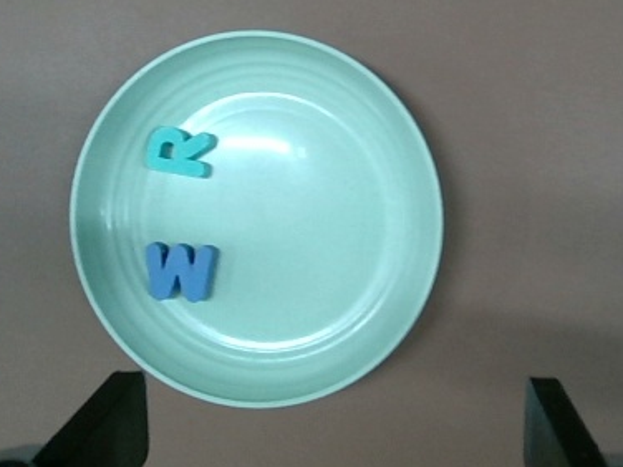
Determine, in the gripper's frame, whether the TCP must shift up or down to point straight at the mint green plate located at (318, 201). up
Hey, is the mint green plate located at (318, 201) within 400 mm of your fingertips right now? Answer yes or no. yes
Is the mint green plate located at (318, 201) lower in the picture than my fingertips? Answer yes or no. no
